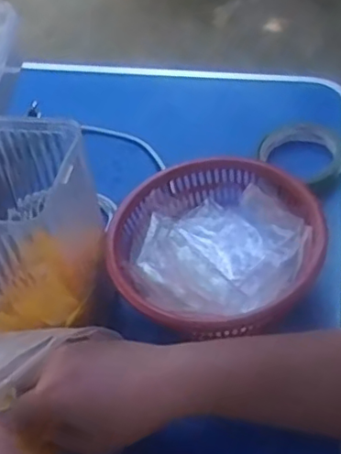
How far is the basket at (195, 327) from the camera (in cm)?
49.5
